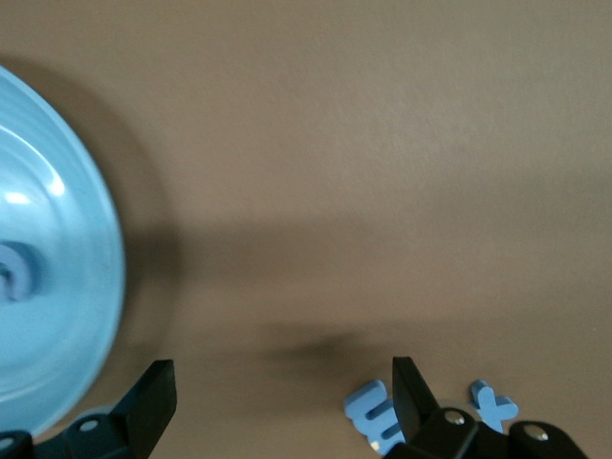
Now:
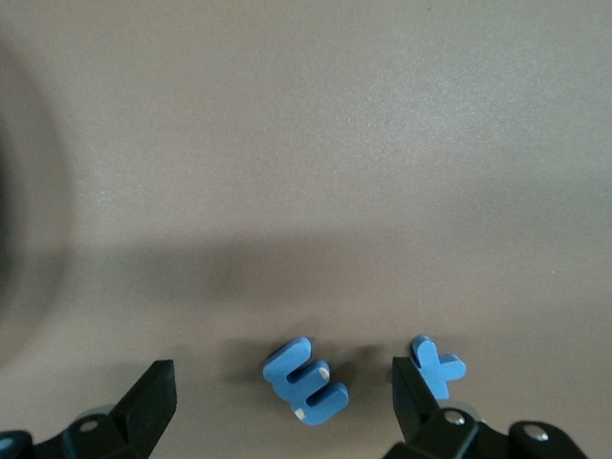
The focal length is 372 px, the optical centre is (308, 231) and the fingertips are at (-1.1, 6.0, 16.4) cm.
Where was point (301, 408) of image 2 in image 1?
[377, 441]
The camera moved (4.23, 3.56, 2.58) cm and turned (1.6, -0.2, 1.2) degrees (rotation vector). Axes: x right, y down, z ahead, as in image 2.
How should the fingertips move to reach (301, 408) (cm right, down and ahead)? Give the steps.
Same point in image 1: (377, 441)
Lens distortion: small
With the camera's turn undone = (377, 441) rotated by (-1.6, 0.2, -1.2) degrees = (384, 454)
Disparity in x = 384 − 301 = 83 px
Pixels from centre = 384 − 308 = 76 px
Depth = (focal length × move right − pixels from centre × move ahead) / disparity = (372 × 4.23 − 76 × 2.58) / 83 = (1573.56 − 196.08) / 83 = 1377.48 / 83 = 16.6 cm
Right of the camera ≈ -0.3 cm
Down from the camera ≈ 8.0 cm
From the fingertips = (right, down, depth) − fingertips = (-0.3, 8.0, 16.6) − (-1.1, 6.0, 16.4) = (0.8, 2.0, 0.2) cm
If I closed now, would that point be between the fingertips? no
